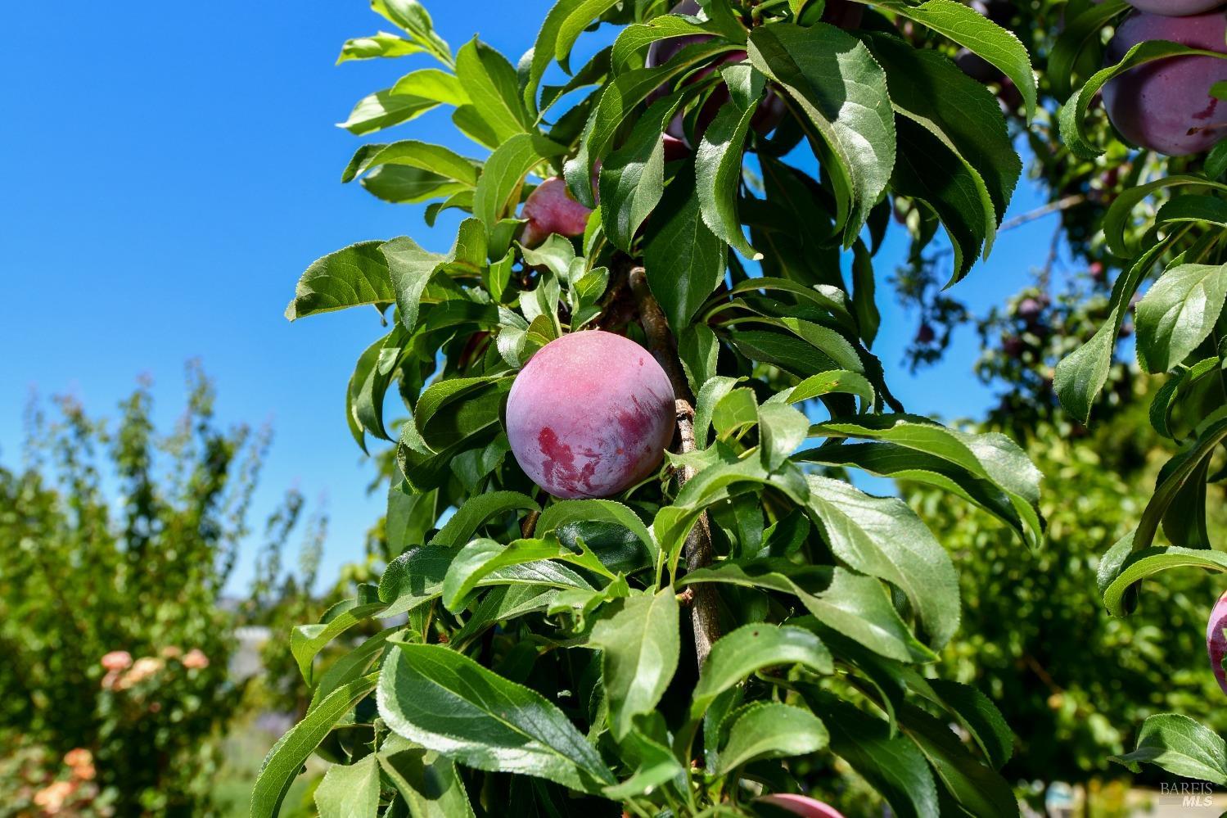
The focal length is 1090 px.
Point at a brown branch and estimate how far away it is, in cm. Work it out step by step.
Location: (686, 444)
Opposite edges: (638, 267), (705, 661)
Size in the image = √((705 - 638)² + (661 - 267)²) = 400 px
Real size ≈ 16.1 cm
Depth = focal length × real size / size in the image = 1090 × 16.1 / 400 = 43.9 cm
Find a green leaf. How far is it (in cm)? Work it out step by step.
Location: (830, 602)
Opposite edges: (690, 572), (935, 653)
Size in the image = √((935 - 690)² + (653 - 572)²) = 258 px
Real size ≈ 7.3 cm
Depth = focal length × real size / size in the image = 1090 × 7.3 / 258 = 30.8 cm
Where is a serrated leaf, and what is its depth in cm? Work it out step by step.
Location: (484, 719)
Opposite edges: (383, 672), (611, 778)
Size in the image = √((611 - 383)² + (778 - 672)²) = 251 px
Real size ≈ 7.7 cm
Depth = focal length × real size / size in the image = 1090 × 7.7 / 251 = 33.4 cm
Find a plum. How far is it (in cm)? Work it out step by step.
Location: (590, 415)
Opposite edges: (524, 471), (654, 359)
Size in the image = √((654 - 524)² + (471 - 359)²) = 172 px
Real size ≈ 6.4 cm
Depth = focal length × real size / size in the image = 1090 × 6.4 / 172 = 40.6 cm
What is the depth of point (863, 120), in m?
0.386
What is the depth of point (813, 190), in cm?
55.7
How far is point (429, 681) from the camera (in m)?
0.334
